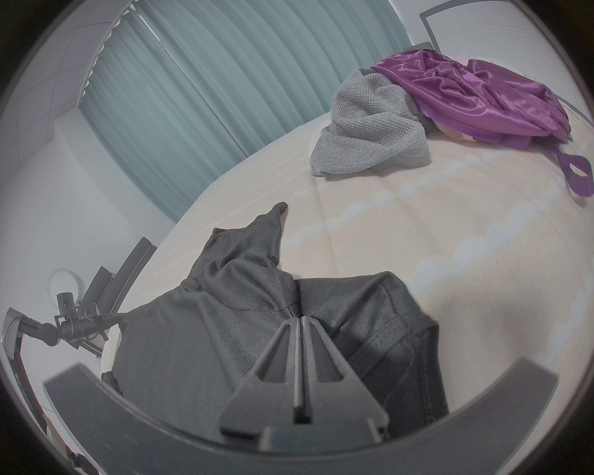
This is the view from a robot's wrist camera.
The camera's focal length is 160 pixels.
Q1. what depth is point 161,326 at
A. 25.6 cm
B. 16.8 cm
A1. B. 16.8 cm

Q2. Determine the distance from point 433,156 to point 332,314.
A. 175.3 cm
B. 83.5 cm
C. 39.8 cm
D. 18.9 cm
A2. D. 18.9 cm

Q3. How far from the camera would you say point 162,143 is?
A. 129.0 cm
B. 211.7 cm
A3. A. 129.0 cm

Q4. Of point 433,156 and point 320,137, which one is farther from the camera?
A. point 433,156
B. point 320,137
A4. B. point 320,137

